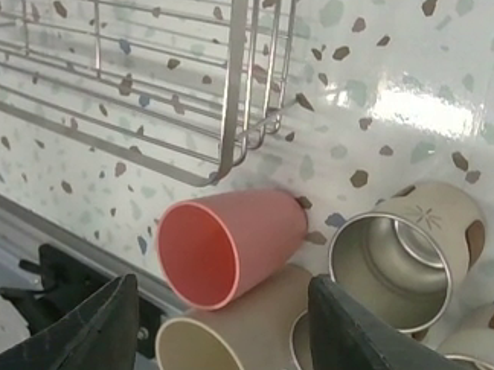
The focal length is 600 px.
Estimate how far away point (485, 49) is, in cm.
35.5
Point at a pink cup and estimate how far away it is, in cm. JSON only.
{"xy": [253, 242], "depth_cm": 41.0}
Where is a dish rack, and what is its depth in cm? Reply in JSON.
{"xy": [125, 19], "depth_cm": 53.2}
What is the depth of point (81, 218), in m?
0.682
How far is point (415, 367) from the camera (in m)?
0.087
